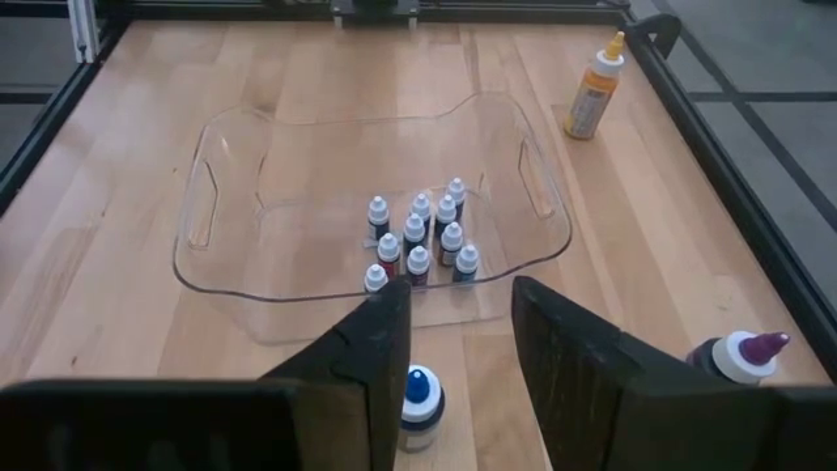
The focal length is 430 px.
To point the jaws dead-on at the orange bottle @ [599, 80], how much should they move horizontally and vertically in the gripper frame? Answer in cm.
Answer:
17.4 cm right / 5.3 cm up
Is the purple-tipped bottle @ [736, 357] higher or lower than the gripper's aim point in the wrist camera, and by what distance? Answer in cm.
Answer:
10.1 cm down
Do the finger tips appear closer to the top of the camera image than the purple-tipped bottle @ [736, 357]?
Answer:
Yes
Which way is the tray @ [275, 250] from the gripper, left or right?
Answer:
Left
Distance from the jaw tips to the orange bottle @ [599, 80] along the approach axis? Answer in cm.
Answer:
36.8 cm
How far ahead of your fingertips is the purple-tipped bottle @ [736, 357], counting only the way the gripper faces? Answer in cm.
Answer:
11.6 cm
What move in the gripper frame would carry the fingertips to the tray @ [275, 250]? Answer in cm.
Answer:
14.2 cm left / 9.2 cm down / 26.1 cm forward
